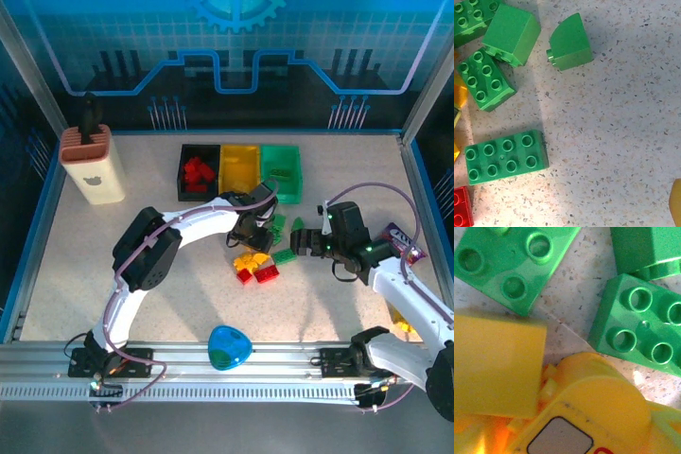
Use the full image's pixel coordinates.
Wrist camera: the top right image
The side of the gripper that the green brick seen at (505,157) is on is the left.
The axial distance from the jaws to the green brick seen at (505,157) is 9 cm.
